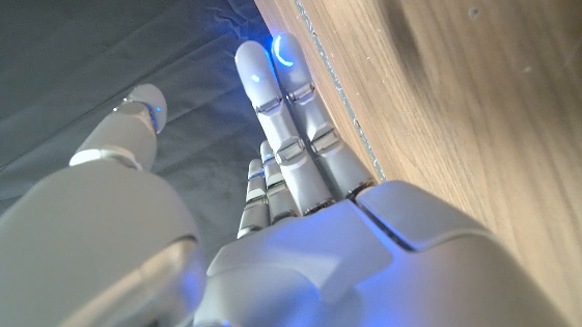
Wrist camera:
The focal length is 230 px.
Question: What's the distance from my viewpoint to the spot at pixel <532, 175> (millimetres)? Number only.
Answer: 112

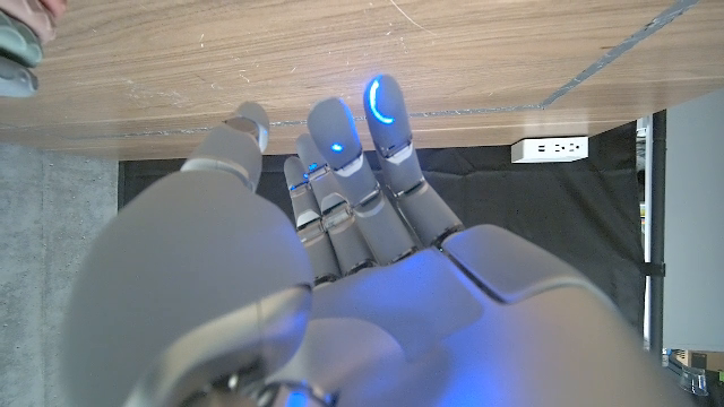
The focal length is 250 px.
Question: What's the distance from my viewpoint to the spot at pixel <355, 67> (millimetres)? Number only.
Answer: 303

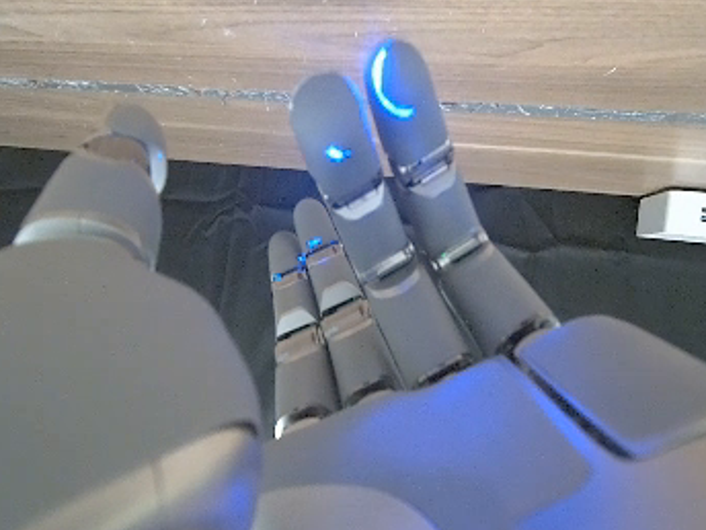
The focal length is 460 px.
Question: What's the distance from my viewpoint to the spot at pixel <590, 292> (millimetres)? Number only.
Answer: 554

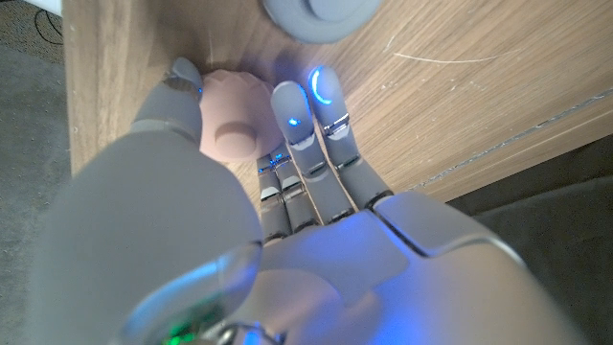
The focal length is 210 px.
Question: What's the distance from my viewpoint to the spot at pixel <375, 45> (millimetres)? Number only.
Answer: 135

